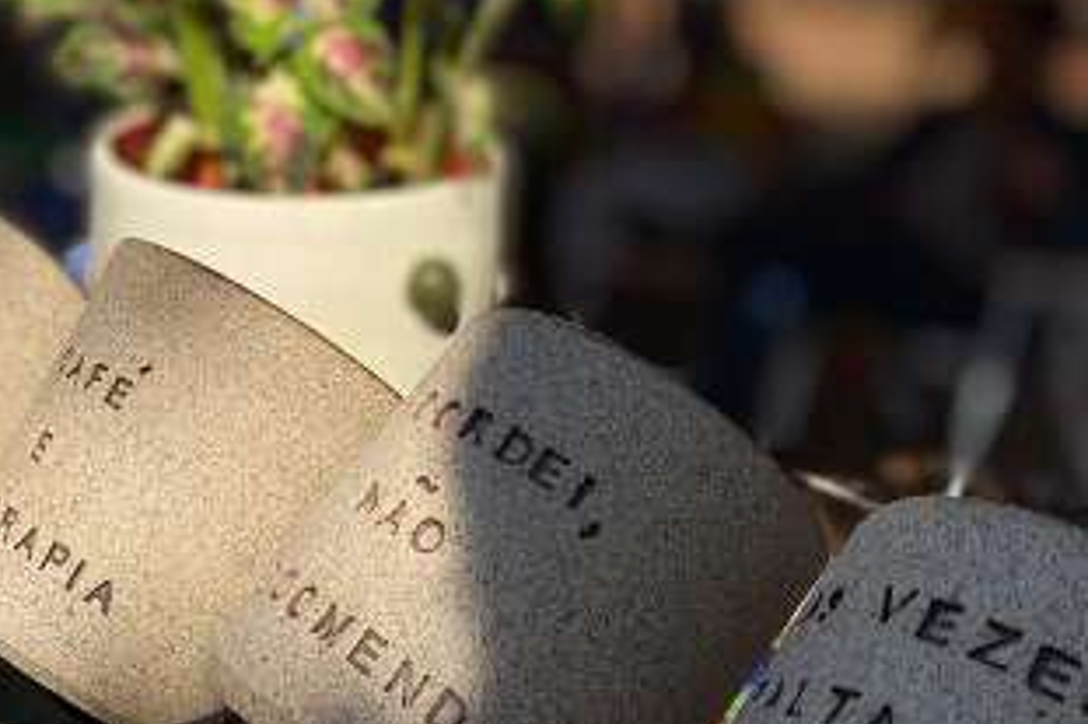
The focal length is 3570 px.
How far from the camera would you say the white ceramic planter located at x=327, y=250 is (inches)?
35.4
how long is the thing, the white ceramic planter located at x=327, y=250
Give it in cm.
10.6
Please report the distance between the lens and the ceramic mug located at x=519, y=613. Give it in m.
0.636
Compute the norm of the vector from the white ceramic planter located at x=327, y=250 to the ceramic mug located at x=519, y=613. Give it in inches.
10.9
